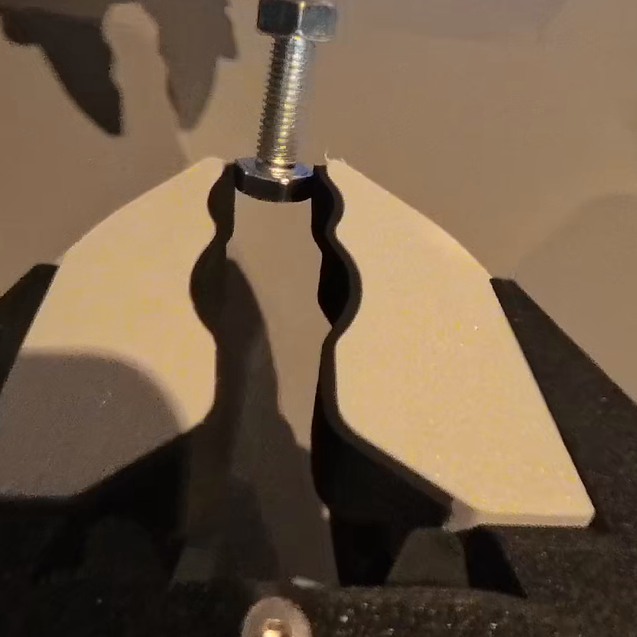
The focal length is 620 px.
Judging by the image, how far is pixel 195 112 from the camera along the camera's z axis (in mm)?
237

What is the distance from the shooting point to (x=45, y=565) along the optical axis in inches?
2.49

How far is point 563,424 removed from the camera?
0.079 m

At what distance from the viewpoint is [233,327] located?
20.5cm

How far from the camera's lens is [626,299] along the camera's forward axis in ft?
0.862

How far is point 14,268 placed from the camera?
19.0 centimetres

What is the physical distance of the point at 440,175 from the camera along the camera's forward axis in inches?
10.30
